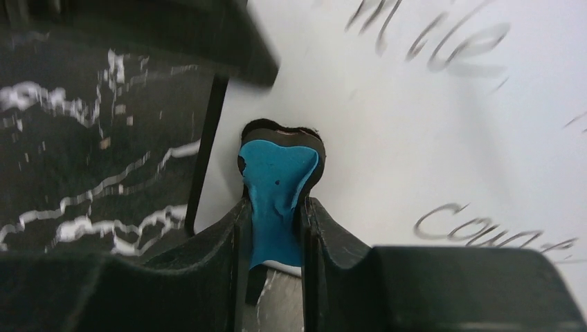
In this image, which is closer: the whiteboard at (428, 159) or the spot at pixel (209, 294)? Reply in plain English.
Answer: The spot at pixel (209, 294), by the look of it.
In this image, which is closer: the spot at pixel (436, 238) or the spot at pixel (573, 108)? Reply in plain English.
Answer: The spot at pixel (573, 108), by the look of it.
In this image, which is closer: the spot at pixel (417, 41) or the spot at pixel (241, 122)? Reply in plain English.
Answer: The spot at pixel (417, 41), by the look of it.
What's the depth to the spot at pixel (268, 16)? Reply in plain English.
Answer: The spot at pixel (268, 16) sits about 0.114 meters away.
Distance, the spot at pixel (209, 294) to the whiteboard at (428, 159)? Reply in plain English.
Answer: Approximately 0.103 meters.
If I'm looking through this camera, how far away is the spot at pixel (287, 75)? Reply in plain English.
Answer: Its depth is about 0.125 meters.
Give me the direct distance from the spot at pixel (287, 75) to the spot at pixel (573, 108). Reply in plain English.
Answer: 0.102 meters
